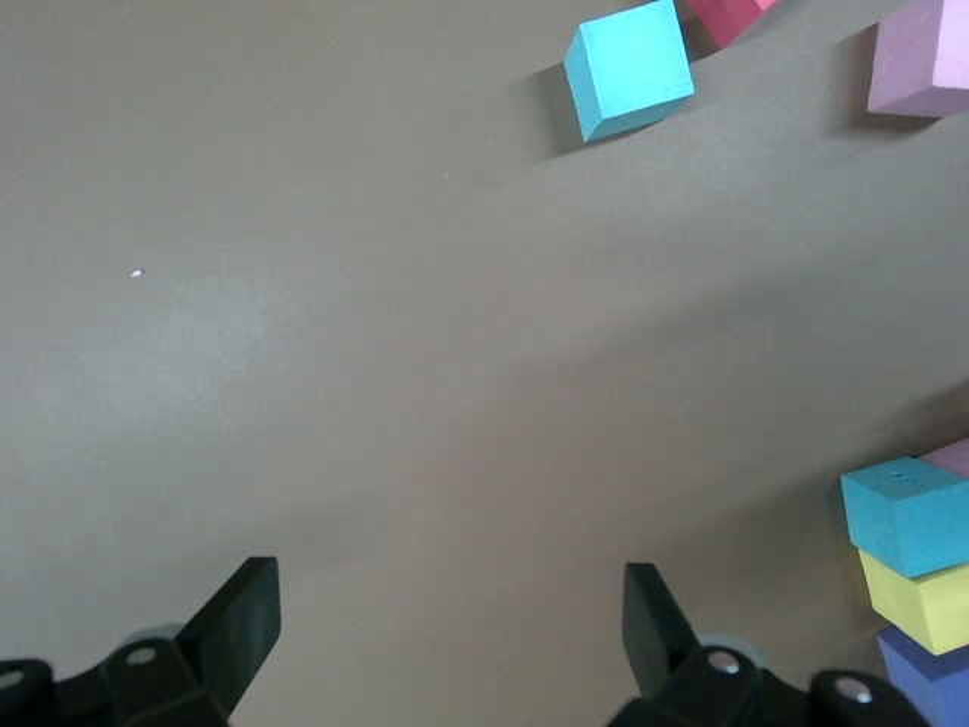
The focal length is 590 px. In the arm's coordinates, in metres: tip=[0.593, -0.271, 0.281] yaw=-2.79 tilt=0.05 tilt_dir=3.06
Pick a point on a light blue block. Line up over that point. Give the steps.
Light blue block: pixel (629, 68)
Where the gripper would land: (459, 411)
Error right in the image ≈ 0.111 m
Error up in the image ≈ 0.226 m
Image right, in the arm's axes = (cos(yaw), sin(yaw)) = (cos(-2.79), sin(-2.79)) = (-0.939, -0.344)
Image up, in the arm's axes = (-sin(yaw), cos(yaw)) = (0.344, -0.939)
Move = error right × image right + error up × image up = 0.111 × (-0.939, -0.344) + 0.226 × (0.344, -0.939) = (-0.026, -0.250) m
Goal = tip + move = (0.593, -0.271) + (-0.026, -0.250) = (0.567, -0.521) m
Distance to move = √((-0.026)² + (-0.250)²) = 0.251 m
Lined up already (within 0.02 m)? 0.251 ≥ 0.02, so no
